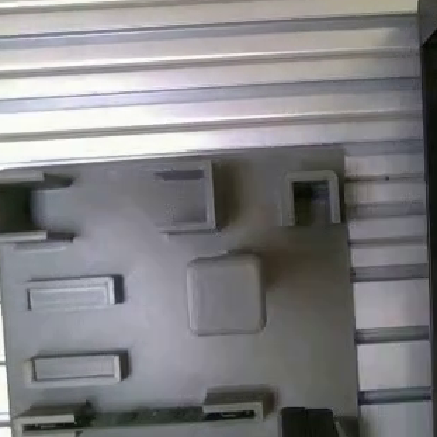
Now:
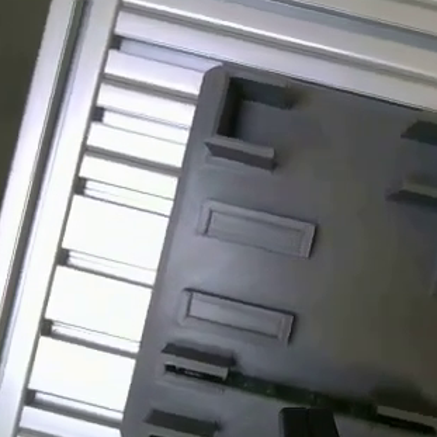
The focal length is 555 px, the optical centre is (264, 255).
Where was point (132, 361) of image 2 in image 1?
[8, 429]
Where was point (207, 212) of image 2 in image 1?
[25, 293]
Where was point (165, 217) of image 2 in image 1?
out of view
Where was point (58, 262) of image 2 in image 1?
out of view
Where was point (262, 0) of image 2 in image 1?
[22, 104]
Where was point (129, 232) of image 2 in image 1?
out of view
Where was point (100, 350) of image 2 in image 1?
out of view
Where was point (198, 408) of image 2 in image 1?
out of view
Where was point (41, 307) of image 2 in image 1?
out of view
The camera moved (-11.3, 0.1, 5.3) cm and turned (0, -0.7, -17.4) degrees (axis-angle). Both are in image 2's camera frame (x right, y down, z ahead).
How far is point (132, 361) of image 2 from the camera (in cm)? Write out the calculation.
Same point in image 1: (8, 429)
Lens distortion: small
Corrected for the turn = (8, 429) rotated by (0, 0.7, 17.4) degrees = (-24, 345)
Disparity in x = -24 - 132 = -156 px
Pixels from centre = -24 - 264 = -288 px
Depth = (focal length × move right - pixels from centre × move ahead) / disparity = (555 × (-11.3) - (-288) × 5.3) / (-156) = (-6271.5 - (-1526.4)) / (-156) = -4745.1 / (-156) = 30.4 cm
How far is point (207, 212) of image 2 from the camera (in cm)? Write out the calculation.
Same point in image 1: (25, 293)
Lens distortion: small
Corrected for the turn = (25, 293) rotated by (0, 0.7, 17.4) degrees = (32, 221)
Disparity in x = 32 - 207 = -175 px
Pixels from centre = 32 - 264 = -232 px
Depth = (focal length × move right - pixels from centre × move ahead) / disparity = (555 × (-11.3) - (-232) × 5.3) / (-175) = (-6271.5 - (-1229.6)) / (-175) = -5041.9 / (-175) = 28.8 cm
